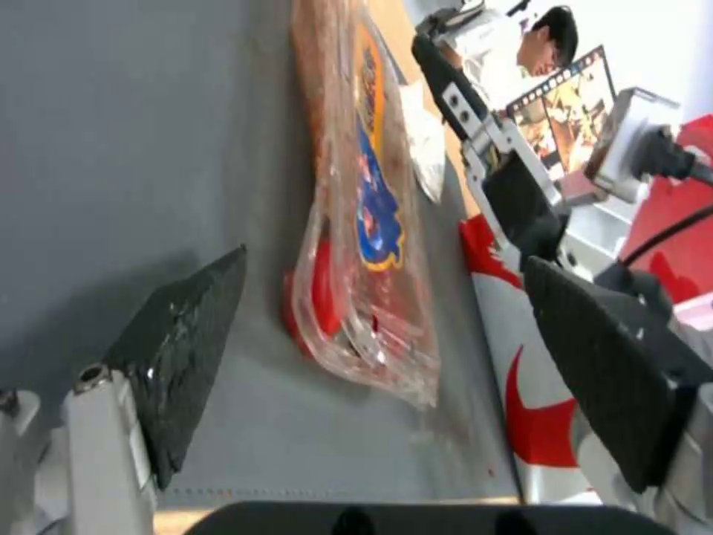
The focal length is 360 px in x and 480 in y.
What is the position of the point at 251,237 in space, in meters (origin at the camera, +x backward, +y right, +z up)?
(-0.160, -0.046, 0.011)

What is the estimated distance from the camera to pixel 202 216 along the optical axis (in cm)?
14.0

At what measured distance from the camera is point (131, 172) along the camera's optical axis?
0.120 meters

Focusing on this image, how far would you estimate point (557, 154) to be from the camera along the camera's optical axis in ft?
4.648

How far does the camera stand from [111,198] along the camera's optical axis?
11.2 centimetres

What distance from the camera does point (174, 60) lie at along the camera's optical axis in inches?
5.89

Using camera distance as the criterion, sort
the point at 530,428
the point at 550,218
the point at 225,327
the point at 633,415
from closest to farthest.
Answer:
the point at 633,415 → the point at 225,327 → the point at 550,218 → the point at 530,428

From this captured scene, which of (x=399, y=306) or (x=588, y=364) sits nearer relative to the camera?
(x=588, y=364)

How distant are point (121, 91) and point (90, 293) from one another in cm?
5.7

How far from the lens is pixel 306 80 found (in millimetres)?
217

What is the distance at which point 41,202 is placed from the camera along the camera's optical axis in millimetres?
96

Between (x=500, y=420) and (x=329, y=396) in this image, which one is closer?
(x=329, y=396)

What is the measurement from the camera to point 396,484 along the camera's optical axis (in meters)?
0.200

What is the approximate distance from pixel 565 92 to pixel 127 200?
161.3 cm

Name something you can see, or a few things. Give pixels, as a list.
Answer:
- tray (356, 224)

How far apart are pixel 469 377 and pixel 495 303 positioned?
0.130 metres

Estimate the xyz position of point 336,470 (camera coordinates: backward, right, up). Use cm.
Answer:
(-16.4, -0.9, -6.8)

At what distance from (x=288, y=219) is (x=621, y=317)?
141 mm
